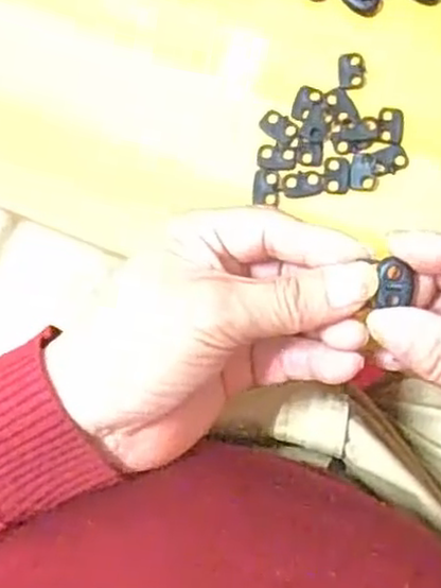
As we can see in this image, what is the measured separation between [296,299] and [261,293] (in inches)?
0.52

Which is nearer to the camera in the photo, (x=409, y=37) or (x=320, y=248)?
(x=320, y=248)

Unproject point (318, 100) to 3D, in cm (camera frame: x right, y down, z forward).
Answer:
(4.7, -9.2, 35.6)

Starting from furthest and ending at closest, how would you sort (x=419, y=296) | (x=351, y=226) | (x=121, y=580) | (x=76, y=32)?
1. (x=76, y=32)
2. (x=351, y=226)
3. (x=419, y=296)
4. (x=121, y=580)

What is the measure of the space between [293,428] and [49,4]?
241mm

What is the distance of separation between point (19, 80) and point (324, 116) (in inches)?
6.05

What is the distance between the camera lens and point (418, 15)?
0.362 meters

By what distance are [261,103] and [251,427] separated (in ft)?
0.509

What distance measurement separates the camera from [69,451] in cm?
27.3

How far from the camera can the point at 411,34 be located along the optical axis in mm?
360

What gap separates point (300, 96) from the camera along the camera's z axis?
357mm

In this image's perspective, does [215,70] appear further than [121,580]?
Yes

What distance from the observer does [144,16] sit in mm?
375

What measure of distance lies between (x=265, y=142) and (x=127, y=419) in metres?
0.151

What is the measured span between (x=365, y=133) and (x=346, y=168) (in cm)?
2.0

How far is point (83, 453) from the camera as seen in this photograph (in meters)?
0.275

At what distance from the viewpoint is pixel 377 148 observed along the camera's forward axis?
350 millimetres

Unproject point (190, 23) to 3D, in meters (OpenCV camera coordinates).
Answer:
(-0.015, -0.133, 0.373)

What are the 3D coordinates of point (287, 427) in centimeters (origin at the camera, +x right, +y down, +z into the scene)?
(3.2, 6.4, 35.9)

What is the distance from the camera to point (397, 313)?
27.5 centimetres

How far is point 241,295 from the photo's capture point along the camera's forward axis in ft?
0.894

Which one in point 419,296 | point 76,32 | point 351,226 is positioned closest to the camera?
point 419,296

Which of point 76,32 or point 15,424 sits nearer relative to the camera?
point 15,424
